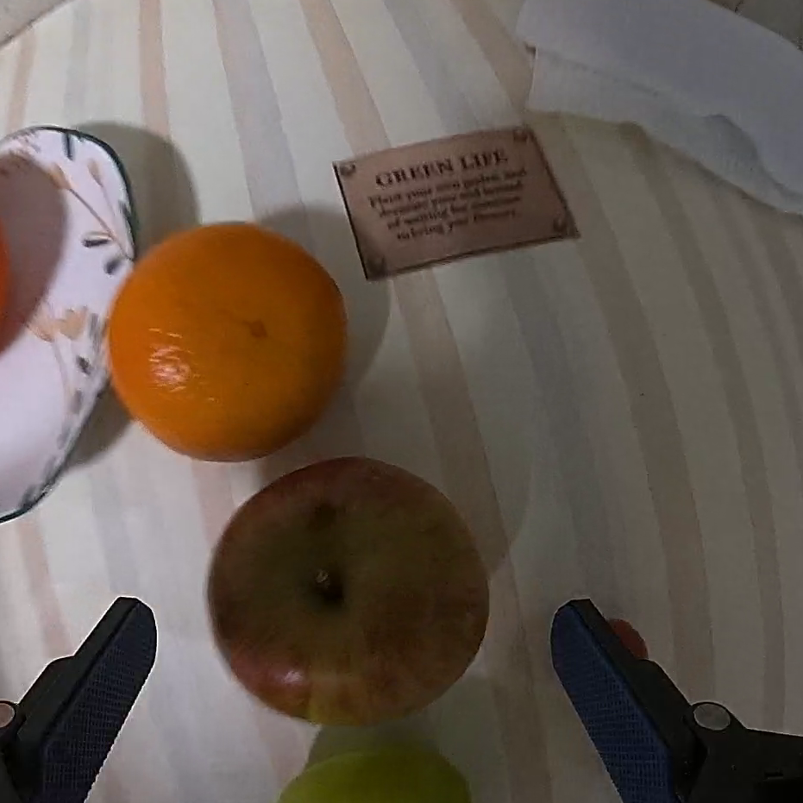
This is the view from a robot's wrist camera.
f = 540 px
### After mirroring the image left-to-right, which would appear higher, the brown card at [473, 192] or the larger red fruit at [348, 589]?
The brown card.

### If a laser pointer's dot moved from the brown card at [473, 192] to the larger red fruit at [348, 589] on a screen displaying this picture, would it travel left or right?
Left.

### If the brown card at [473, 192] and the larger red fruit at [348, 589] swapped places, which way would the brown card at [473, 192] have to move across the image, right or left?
Left.

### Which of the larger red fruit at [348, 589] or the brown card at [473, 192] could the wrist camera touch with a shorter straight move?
The larger red fruit.

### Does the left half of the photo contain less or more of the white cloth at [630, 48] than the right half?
Less.

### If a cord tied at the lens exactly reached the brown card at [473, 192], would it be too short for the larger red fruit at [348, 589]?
No.

